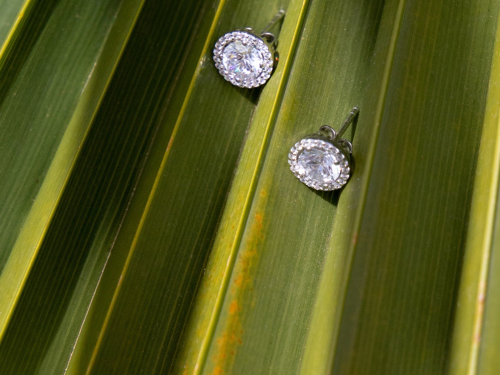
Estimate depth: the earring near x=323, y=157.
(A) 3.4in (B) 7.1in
A
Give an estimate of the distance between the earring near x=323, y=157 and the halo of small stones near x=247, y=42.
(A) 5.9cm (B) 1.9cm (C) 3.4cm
B
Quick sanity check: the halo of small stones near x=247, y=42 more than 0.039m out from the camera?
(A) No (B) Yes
B
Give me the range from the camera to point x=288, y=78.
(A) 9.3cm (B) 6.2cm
A
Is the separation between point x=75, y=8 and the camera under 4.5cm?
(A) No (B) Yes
A
